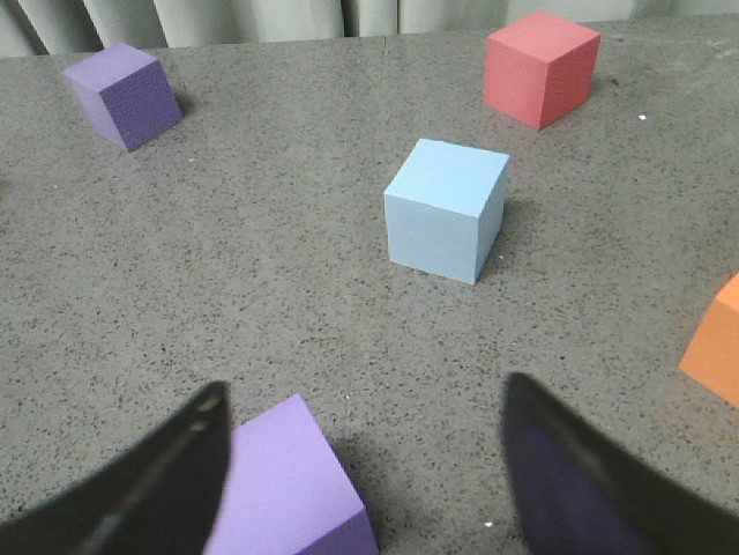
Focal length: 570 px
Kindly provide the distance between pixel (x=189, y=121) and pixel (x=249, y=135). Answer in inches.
Around 2.6 in.
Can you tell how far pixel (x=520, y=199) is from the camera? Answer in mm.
About 412 mm from the camera.
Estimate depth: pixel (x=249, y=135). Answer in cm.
Somewhere near 49.8 cm.
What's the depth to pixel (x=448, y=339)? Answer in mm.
Somewhere near 339 mm.
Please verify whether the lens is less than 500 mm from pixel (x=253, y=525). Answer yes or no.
Yes.
